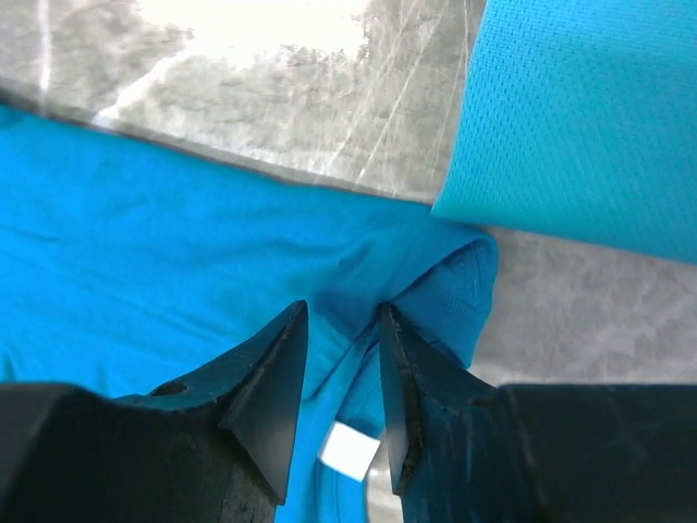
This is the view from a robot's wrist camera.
Input: left or right to line up w/ the folded shirt @ 588,109?
Output: right
